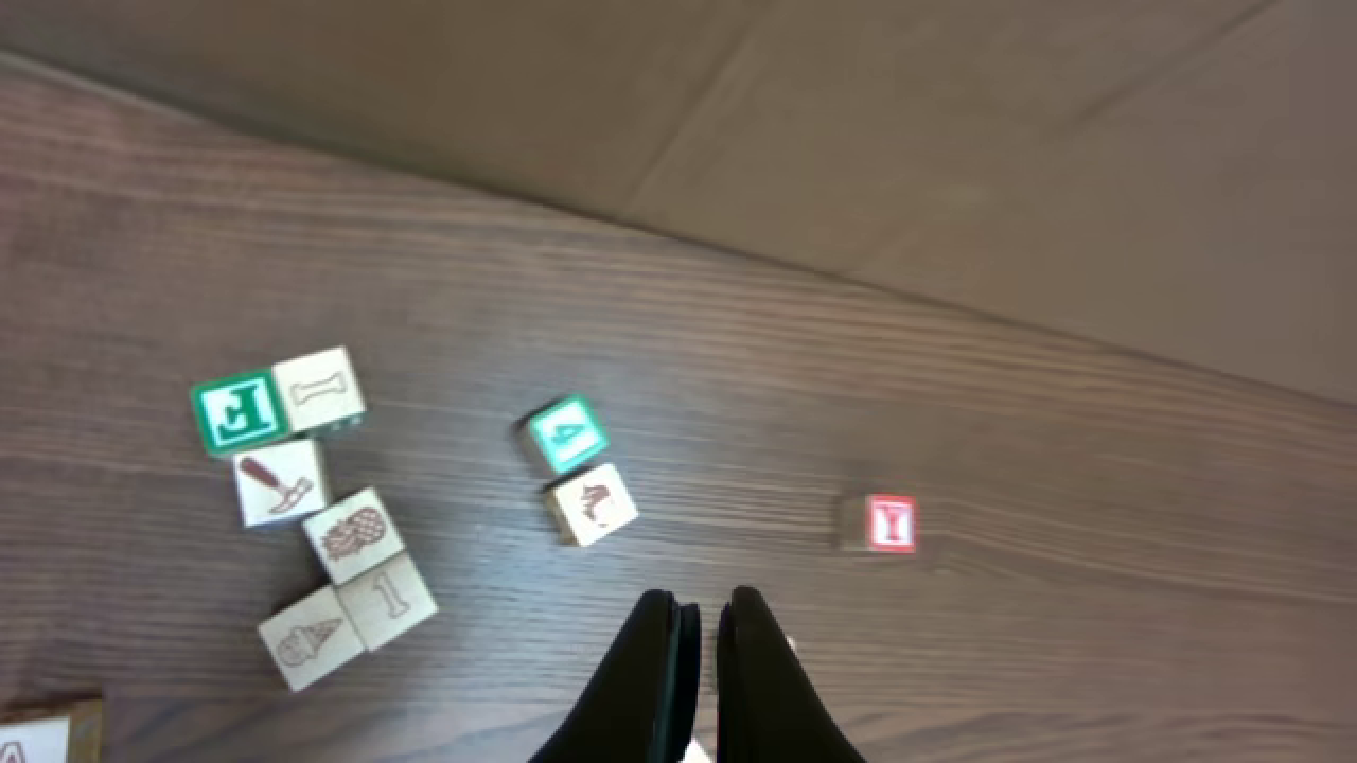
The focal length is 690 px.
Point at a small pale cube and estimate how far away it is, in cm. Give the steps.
Pixel: (389, 600)
Edges: (370, 570), (404, 631)
Size in pixels = √((404 − 370)² + (631 − 570)²) = 70 px
Actual size ≈ 2.9 cm
Distance = focal length × actual size ÷ size in pixels = 690 × 2.9 ÷ 70 = 28.6 cm
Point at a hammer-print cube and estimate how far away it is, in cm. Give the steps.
Pixel: (280, 469)
Edges: (274, 446), (288, 519)
Size in pixels = √((288 − 274)² + (519 − 446)²) = 74 px
Actual size ≈ 3.0 cm
Distance = focal length × actual size ÷ size in pixels = 690 × 3.0 ÷ 74 = 28.0 cm
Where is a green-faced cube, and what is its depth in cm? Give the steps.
Pixel: (238, 403)
Edges: (230, 378), (249, 445)
Size in pixels = √((249 − 230)² + (445 − 378)²) = 70 px
Actual size ≈ 2.9 cm
Distance = focal length × actual size ÷ size in pixels = 690 × 2.9 ÷ 70 = 28.6 cm
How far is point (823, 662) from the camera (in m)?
0.379
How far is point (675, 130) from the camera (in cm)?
31.0
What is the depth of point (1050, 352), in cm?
49.1
